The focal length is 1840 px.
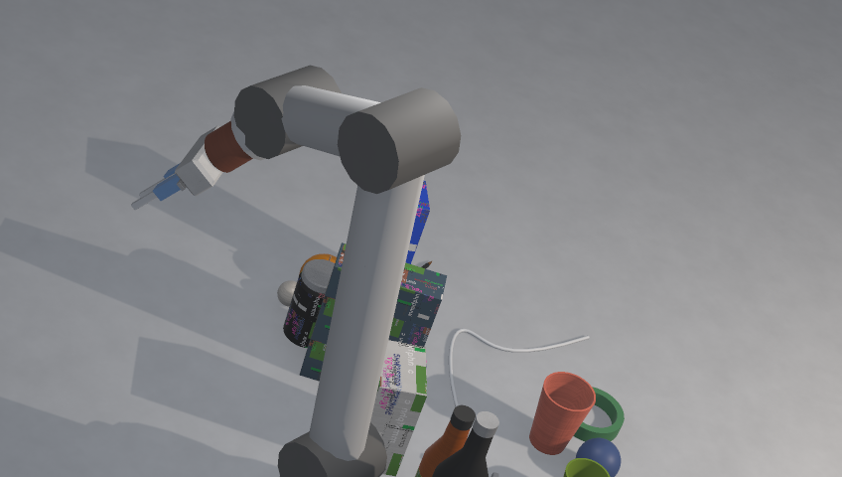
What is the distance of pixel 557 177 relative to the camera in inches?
128.85

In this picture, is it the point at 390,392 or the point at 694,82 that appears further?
the point at 694,82

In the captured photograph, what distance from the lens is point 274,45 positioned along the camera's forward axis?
334.5cm

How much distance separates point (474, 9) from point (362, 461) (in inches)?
56.49

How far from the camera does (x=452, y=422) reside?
94.79 inches

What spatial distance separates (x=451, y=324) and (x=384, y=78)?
645 millimetres

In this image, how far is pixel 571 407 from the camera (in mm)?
2738

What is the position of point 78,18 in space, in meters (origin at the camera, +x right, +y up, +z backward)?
(-0.603, 0.388, -3.243)

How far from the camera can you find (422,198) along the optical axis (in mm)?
2763

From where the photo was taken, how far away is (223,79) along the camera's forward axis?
3.22 meters

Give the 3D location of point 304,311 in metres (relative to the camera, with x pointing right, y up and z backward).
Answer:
(-0.172, -0.108, -2.712)

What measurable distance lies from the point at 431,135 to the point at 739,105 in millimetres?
1625

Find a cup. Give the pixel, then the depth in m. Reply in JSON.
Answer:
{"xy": [560, 411], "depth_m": 2.661}

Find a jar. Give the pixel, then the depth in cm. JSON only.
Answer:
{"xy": [307, 301], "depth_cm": 269.9}

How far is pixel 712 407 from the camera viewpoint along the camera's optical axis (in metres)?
2.91

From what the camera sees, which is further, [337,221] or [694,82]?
[694,82]

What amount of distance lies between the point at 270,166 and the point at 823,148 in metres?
1.16

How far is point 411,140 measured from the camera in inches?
82.86
